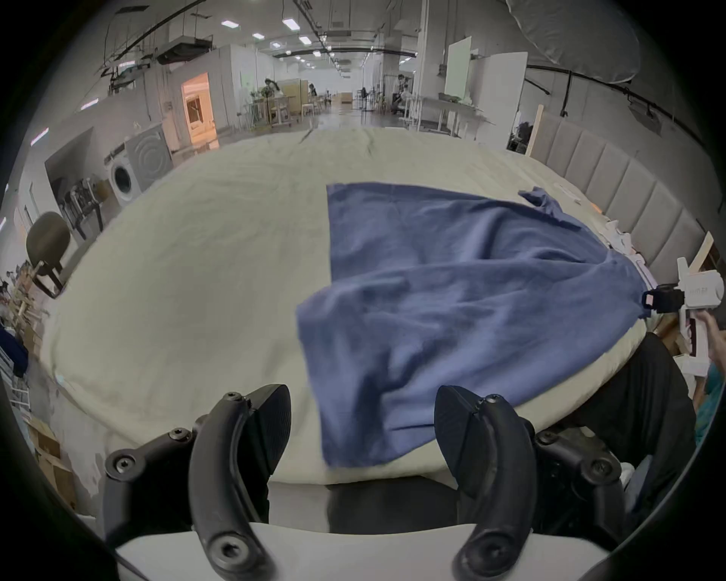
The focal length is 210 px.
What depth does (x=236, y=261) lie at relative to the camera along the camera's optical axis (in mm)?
217

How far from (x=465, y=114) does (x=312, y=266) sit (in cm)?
398.8

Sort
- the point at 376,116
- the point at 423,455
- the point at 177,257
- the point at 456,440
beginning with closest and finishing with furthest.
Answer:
the point at 456,440 < the point at 423,455 < the point at 177,257 < the point at 376,116

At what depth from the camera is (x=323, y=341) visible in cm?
15.5

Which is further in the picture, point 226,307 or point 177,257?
point 177,257

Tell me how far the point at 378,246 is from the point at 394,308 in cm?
8.2

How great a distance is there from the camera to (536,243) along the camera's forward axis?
0.255 meters

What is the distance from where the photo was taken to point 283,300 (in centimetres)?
18.5

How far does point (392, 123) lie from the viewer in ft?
12.845

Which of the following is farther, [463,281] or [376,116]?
[376,116]

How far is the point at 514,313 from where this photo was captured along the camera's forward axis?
0.555 ft

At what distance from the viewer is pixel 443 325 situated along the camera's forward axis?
163mm

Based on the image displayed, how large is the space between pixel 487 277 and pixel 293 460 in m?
0.227

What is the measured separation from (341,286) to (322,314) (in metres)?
0.032

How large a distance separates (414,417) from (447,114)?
5319 mm

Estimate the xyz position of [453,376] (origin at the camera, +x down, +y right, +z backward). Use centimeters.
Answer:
(6.2, 6.5, -14.0)

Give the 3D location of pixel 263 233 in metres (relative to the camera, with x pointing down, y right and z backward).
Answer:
(-0.072, -0.125, -0.247)

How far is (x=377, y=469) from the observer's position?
0.106 metres

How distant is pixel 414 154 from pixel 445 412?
1.974ft

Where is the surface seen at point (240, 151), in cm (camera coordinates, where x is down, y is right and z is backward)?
(-50.3, -44.1, -58.5)

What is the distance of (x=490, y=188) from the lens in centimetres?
39.4

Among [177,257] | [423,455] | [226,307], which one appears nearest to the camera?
[423,455]

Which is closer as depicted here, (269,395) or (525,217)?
(269,395)
